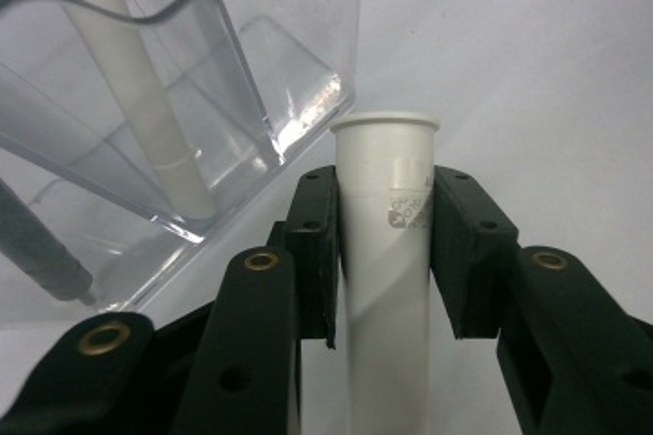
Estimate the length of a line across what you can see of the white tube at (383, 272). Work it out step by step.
True size: about 1.9 cm
Opposite edges: (345, 272), (428, 272)
Size in the image = 428 - 345 = 83 px
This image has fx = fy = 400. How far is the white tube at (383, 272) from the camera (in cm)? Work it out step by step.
Distance = focal length * true size / size in the image = 400 * 1.9 / 83 = 9.2 cm
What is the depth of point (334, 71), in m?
0.162
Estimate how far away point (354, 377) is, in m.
0.094
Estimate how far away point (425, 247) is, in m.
0.089
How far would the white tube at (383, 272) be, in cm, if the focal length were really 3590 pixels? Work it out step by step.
Distance = focal length * true size / size in the image = 3590 * 1.9 / 83 = 82.2 cm
